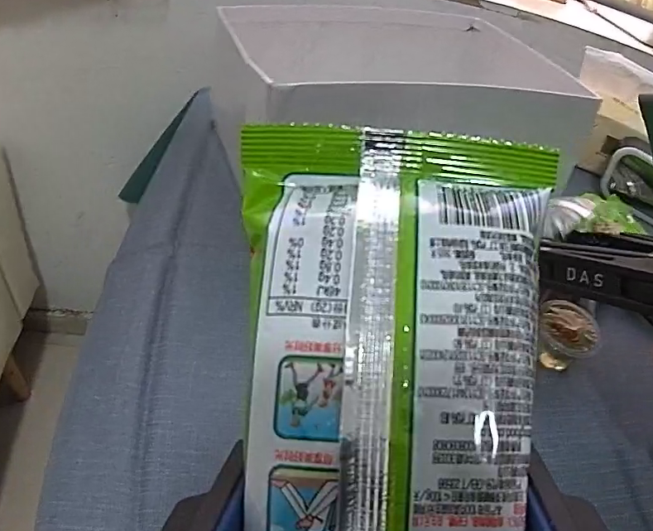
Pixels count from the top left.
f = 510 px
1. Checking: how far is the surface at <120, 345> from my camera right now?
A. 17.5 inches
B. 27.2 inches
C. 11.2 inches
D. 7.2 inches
C
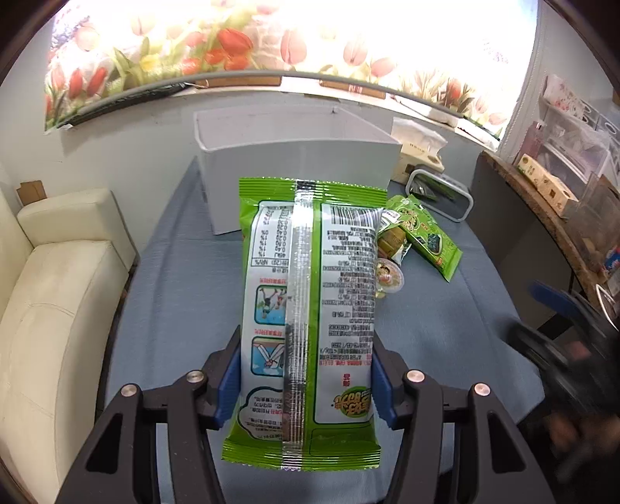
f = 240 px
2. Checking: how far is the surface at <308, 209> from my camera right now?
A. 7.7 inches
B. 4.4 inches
B
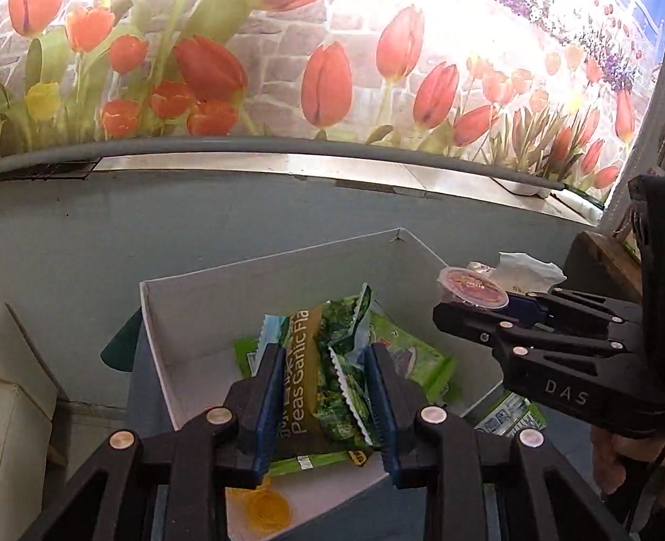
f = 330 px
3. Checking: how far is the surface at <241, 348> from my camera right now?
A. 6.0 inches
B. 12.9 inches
B
